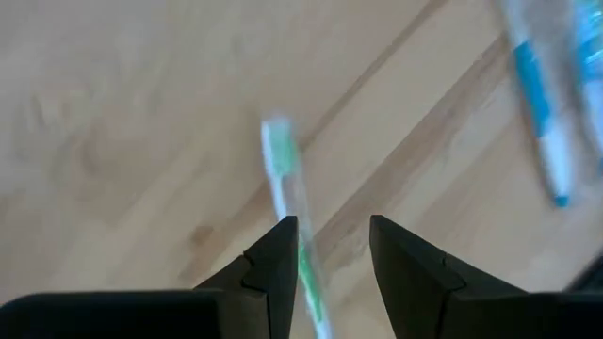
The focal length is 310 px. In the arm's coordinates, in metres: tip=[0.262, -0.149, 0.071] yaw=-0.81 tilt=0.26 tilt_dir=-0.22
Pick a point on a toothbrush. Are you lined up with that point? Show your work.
Toothbrush: pixel (279, 147)
Going straight down, the gripper lands at: (293, 178)
Error right in the image ≈ -0.008 m
Error up in the image ≈ 0.019 m
Image right, in the arm's axes = (cos(yaw), sin(yaw)) = (cos(-0.81), sin(-0.81)) = (0.689, -0.724)
Image up, in the arm's axes = (-sin(yaw), cos(yaw)) = (0.724, 0.689)
Move = error right × image right + error up × image up = -0.008 × (0.689, -0.724) + 0.019 × (0.724, 0.689) = (0.008, 0.019) m
New position = tip + move = (0.262, -0.149) + (0.008, 0.019) = (0.270, -0.130) m
Length of the move = √(0.008² + 0.019²) = 0.021 m
Lined up (within 0.02 m)? 0.021 ≥ 0.02, so no
